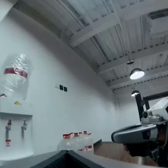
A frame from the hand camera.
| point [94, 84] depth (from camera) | 325 cm |
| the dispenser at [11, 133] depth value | 39 cm |
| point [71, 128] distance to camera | 152 cm |
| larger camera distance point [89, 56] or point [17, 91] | Point [89, 56] |
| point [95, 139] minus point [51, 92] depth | 78 cm |
